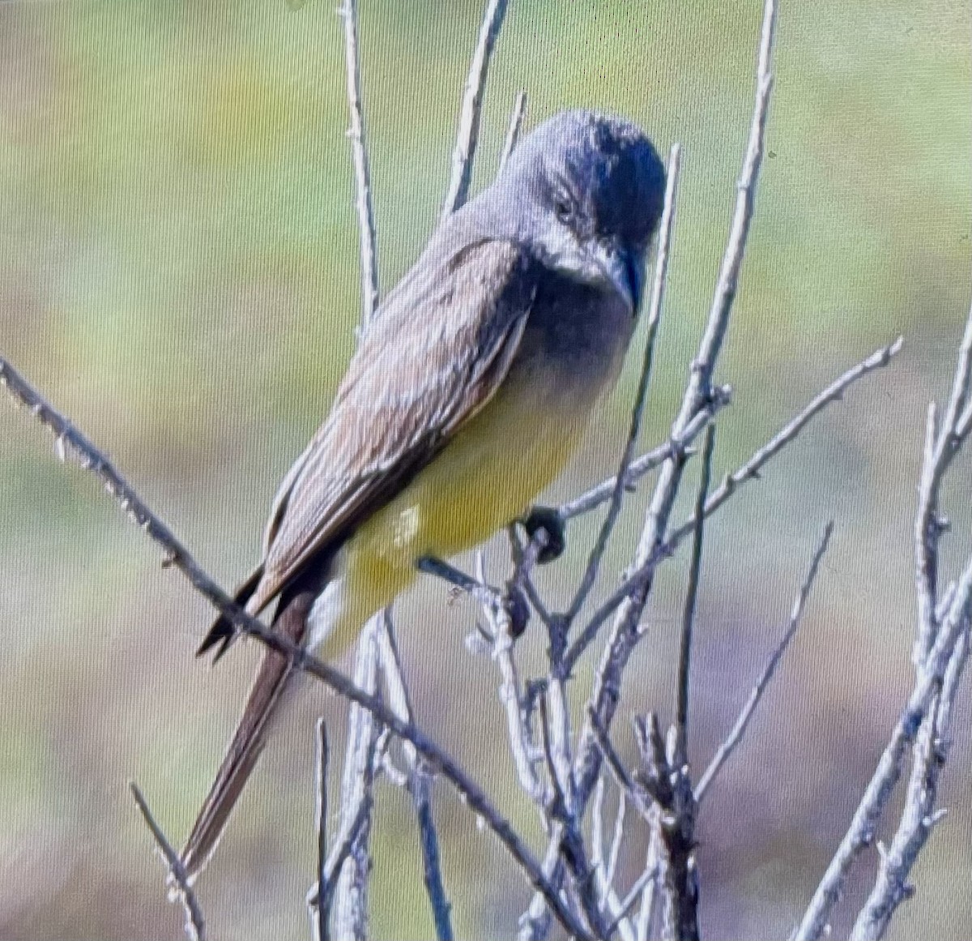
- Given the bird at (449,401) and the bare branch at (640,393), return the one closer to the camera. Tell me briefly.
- Should be the bare branch.
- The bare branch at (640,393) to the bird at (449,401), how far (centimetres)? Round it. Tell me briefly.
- 12 cm
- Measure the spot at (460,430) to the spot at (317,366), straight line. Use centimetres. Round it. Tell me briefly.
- Estimated: 4 cm.
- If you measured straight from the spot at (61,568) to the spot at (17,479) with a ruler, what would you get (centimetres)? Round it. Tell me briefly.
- Somewhere around 3 cm.
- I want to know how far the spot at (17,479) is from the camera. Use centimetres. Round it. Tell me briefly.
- It's about 58 cm away.
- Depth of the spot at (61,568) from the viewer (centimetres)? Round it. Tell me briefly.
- Roughly 57 cm.
